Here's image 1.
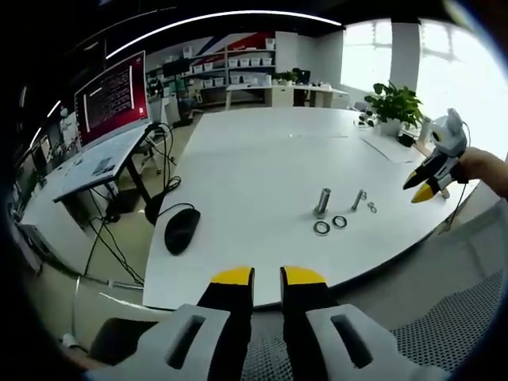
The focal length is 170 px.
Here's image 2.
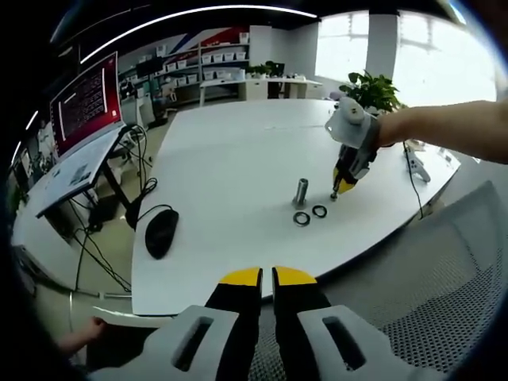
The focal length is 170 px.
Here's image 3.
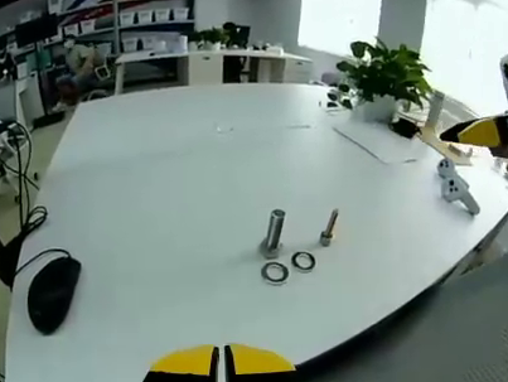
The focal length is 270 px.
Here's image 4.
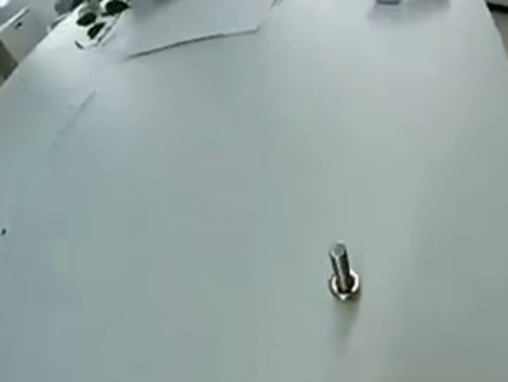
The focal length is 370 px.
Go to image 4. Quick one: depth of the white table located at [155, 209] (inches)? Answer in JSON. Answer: {"estimate_in": 13.1}
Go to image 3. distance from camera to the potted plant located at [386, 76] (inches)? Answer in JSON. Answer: {"estimate_in": 34.8}
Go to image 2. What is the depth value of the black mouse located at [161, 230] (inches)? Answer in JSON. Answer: {"estimate_in": 10.8}
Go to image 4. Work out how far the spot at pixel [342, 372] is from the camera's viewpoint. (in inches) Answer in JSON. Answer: {"estimate_in": 7.9}
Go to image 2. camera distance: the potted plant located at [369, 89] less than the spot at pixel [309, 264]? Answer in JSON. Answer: {"estimate": false}
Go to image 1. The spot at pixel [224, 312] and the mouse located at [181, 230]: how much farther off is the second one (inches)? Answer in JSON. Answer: {"estimate_in": 9.4}
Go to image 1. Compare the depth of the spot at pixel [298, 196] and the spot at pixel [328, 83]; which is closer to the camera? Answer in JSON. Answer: {"estimate": "spot at pixel [298, 196]"}
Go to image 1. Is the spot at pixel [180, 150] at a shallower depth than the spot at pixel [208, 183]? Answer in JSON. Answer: {"estimate": false}
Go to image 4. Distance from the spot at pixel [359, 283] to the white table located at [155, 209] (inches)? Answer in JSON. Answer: {"estimate_in": 7.6}
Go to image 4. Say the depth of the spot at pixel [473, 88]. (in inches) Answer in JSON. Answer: {"estimate_in": 12.6}
